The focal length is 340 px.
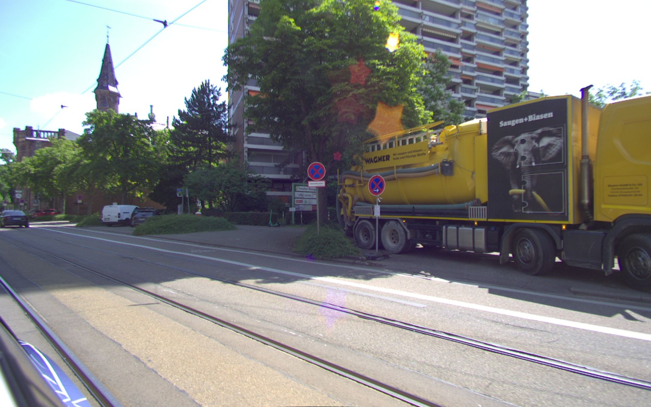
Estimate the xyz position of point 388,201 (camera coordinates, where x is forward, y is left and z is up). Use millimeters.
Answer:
(11625, -2322, 12)

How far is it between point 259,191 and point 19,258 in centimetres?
1901

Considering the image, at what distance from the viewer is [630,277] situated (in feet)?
21.4

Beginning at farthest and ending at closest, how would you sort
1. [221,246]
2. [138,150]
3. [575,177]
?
[138,150] > [221,246] > [575,177]

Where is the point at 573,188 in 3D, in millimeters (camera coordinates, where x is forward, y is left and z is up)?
(6863, -5133, 281)

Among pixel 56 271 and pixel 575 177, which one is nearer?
pixel 575 177

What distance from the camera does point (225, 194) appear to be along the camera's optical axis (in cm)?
3053

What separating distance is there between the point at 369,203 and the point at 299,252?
315cm

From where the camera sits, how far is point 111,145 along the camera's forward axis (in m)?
31.5

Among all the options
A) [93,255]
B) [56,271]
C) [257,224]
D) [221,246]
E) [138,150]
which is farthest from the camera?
[138,150]

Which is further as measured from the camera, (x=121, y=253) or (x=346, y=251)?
(x=121, y=253)

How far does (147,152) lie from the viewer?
33.3 m

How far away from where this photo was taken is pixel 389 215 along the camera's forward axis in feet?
36.0

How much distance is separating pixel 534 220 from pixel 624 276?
1.77 meters

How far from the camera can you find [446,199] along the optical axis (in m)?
9.83

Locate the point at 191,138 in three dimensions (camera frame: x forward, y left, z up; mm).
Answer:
(33749, 12860, 6174)

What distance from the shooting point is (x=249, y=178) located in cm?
2930

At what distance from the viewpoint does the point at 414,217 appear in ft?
33.5

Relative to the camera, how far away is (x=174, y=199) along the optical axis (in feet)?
115

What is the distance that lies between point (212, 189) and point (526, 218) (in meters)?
26.0

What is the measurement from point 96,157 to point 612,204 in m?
37.0

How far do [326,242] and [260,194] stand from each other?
20.4 metres

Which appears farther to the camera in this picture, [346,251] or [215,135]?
[215,135]
